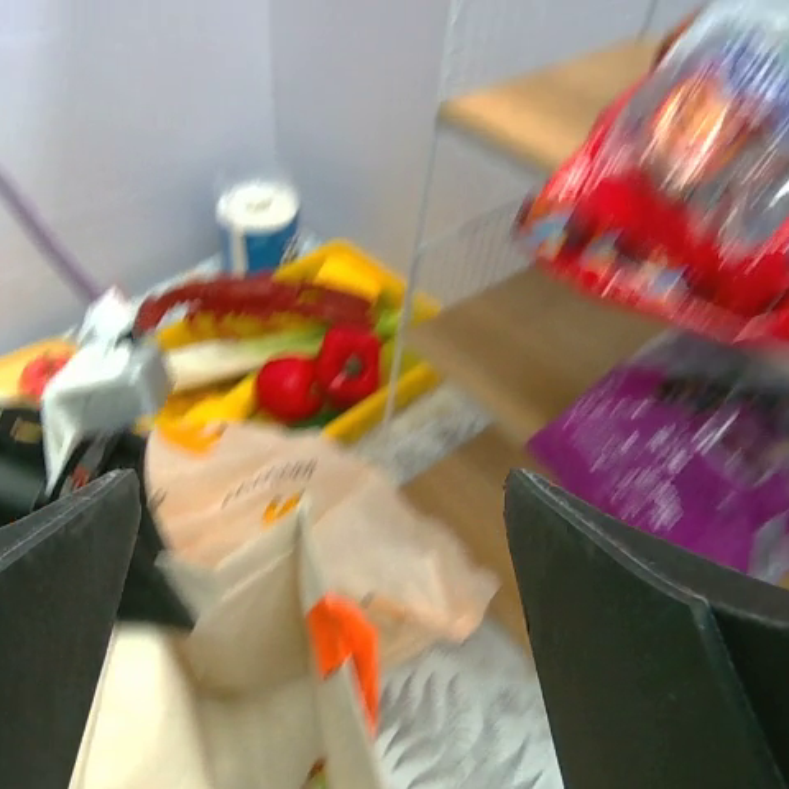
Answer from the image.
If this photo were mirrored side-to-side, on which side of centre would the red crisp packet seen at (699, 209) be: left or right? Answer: left
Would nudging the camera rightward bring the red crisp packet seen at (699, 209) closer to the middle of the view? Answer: yes
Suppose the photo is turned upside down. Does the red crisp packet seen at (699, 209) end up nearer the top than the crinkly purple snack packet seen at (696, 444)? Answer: no
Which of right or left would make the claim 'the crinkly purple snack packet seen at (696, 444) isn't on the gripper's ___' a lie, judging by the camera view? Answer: right
